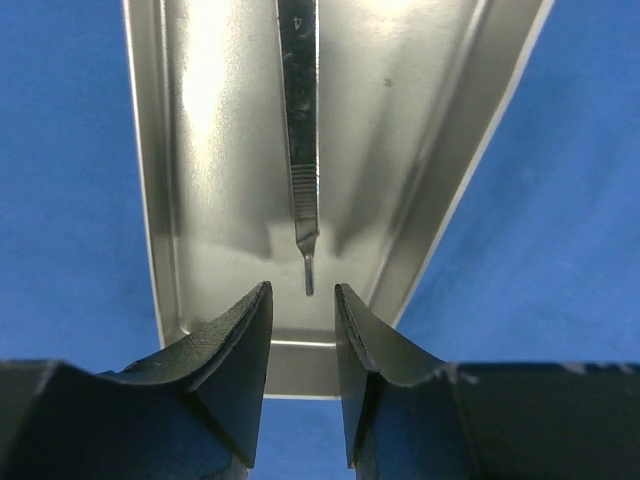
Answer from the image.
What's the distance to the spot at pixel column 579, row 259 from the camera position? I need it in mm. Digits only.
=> 175
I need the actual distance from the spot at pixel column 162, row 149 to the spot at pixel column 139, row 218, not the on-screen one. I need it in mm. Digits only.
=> 31
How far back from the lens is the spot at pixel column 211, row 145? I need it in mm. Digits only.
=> 131
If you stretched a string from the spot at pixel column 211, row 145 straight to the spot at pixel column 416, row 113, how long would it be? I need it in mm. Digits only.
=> 68
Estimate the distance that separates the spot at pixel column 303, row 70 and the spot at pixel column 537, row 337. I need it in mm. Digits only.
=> 188
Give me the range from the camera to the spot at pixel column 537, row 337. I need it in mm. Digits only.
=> 212
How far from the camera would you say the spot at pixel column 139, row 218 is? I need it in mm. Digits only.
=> 145
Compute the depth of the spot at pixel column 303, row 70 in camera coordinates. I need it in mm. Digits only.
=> 113
